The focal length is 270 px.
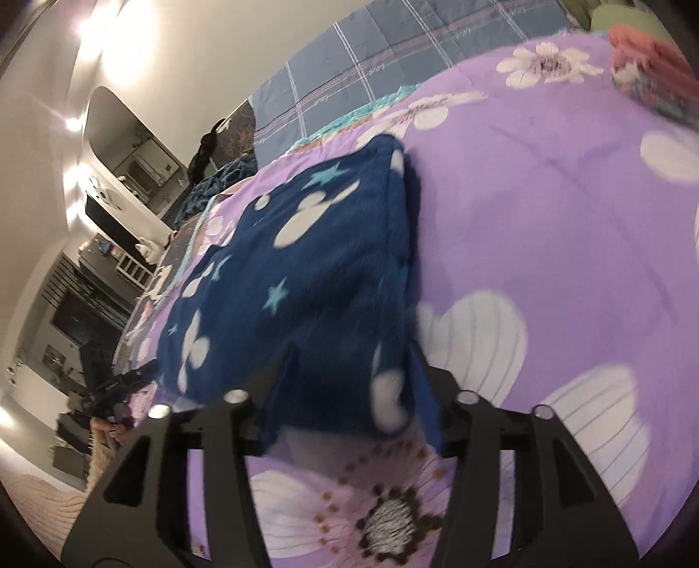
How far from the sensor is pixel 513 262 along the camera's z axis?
12.9cm

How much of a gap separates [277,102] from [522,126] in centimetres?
116.6

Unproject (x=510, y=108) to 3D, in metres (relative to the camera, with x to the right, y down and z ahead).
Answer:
(0.174, -0.183, 0.209)

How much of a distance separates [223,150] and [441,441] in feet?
5.440

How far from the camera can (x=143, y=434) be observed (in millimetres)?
51

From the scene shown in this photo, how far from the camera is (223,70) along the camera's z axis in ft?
3.492

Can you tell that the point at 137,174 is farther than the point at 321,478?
Yes

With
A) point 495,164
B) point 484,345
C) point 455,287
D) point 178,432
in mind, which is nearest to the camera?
point 178,432

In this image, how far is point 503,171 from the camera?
0.167 metres

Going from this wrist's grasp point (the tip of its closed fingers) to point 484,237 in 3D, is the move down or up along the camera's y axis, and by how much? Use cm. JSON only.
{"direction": "up", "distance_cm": 6.2}

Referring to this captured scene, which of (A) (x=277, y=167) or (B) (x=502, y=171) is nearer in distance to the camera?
(B) (x=502, y=171)

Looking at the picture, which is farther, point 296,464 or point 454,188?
point 454,188

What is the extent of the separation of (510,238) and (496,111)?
7.55 inches

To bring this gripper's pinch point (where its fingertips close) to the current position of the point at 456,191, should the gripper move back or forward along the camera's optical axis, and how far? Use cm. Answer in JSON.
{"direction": "forward", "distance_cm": 6.1}

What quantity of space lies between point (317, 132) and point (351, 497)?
3.473ft

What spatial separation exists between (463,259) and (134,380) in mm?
446

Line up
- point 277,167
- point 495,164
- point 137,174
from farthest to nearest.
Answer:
point 137,174
point 277,167
point 495,164

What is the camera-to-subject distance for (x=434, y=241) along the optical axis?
0.175m

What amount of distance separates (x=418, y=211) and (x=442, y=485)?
0.185m

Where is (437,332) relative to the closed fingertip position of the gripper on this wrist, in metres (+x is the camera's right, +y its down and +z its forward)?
(0.046, -0.008, 0.008)

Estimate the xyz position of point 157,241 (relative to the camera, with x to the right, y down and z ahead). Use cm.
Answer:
(-242.3, -46.4, 277.3)

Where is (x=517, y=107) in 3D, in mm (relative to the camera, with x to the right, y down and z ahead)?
(178, -180, 201)

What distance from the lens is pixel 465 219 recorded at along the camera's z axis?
168mm

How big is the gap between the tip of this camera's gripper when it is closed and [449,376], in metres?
0.054

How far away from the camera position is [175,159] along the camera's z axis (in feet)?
10.424

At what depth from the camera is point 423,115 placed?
0.319 metres

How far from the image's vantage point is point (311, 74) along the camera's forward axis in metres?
0.891
